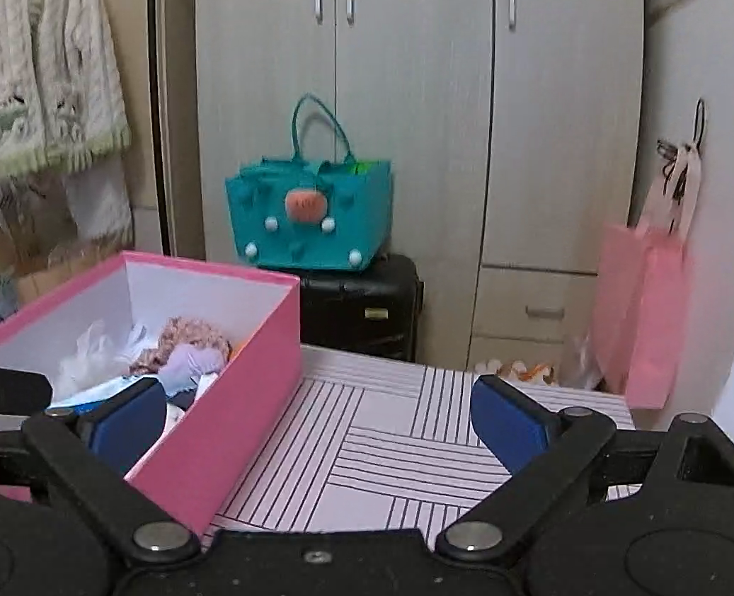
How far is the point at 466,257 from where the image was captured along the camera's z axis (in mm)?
1222

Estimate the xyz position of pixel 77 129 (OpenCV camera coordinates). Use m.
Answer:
(-0.730, -0.423, 1.148)

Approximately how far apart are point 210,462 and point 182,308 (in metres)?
0.239

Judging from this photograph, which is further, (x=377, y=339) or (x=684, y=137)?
(x=377, y=339)

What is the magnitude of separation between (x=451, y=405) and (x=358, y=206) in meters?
0.601

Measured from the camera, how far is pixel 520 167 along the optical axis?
1117mm

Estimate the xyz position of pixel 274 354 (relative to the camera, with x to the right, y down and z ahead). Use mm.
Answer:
(-72, 45, 408)

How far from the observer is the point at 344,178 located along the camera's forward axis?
993 millimetres

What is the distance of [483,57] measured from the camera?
1.031 meters

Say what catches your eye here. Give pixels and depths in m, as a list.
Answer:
- striped table (396, 448): 0.432 m

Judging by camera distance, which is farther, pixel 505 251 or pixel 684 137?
pixel 505 251

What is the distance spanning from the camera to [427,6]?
3.287ft

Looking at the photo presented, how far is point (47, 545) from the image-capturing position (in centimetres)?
5.0

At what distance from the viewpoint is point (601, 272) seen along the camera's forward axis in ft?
3.246

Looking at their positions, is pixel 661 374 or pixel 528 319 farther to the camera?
pixel 528 319

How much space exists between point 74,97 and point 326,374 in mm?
1076

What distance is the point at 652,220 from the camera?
84.9 cm

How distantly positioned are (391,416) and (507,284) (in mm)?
835
